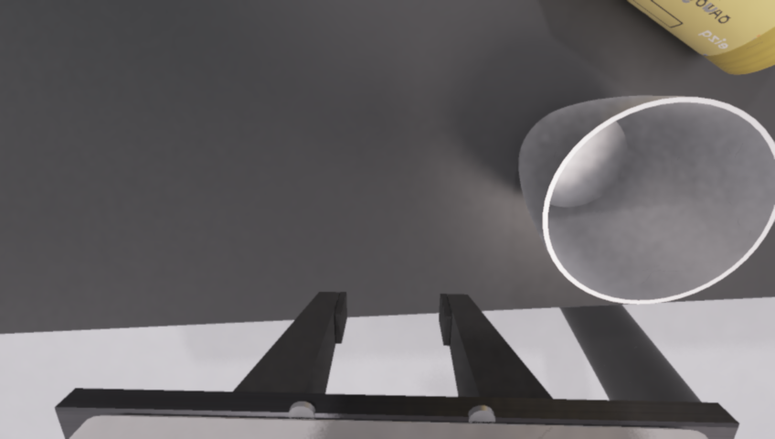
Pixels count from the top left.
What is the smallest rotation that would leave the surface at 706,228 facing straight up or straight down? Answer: Approximately 87°.
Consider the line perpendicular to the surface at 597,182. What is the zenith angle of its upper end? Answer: Approximately 0°.
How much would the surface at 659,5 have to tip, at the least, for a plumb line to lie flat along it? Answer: Approximately 13°.
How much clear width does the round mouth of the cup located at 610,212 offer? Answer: Approximately 7.3 centimeters.
